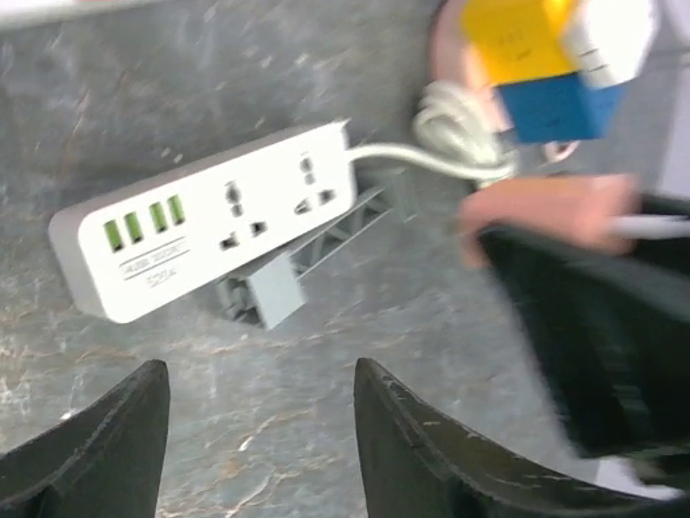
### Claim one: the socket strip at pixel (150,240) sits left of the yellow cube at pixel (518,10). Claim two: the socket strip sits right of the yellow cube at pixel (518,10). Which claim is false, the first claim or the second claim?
The second claim

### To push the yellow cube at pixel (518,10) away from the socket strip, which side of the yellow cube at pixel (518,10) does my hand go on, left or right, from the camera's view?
Left

